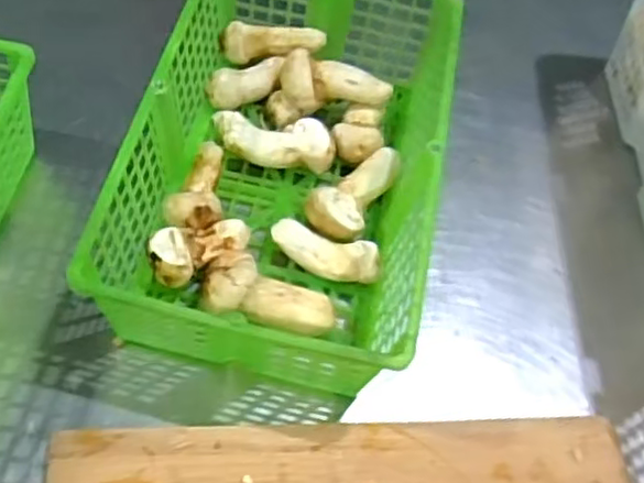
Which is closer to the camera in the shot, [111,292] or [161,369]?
[111,292]

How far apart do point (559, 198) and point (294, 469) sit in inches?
13.60

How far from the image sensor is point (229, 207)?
0.594 m

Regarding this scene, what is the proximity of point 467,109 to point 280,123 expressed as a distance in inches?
7.06

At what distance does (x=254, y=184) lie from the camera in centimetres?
60.8

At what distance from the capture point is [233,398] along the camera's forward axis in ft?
1.722

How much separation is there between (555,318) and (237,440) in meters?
0.265

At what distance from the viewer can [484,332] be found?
574 millimetres

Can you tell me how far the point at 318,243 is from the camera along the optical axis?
558 mm

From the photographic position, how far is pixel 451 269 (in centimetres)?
59.3

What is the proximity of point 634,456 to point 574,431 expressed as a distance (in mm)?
55

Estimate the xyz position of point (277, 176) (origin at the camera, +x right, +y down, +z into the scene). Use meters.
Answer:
(-0.037, -0.055, 0.615)

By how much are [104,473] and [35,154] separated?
28.4cm

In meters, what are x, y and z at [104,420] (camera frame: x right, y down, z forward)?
(-0.148, 0.122, 0.489)

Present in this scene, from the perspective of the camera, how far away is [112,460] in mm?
461

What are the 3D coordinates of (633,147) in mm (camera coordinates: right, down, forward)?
(283, -85, 692)

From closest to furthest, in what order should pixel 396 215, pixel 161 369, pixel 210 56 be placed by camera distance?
pixel 161 369
pixel 396 215
pixel 210 56

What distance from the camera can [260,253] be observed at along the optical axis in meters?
0.575

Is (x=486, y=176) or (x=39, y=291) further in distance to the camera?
(x=486, y=176)

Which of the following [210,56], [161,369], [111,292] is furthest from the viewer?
[210,56]

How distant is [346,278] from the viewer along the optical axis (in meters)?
0.549

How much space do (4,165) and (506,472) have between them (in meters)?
0.421

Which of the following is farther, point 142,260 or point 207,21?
point 207,21
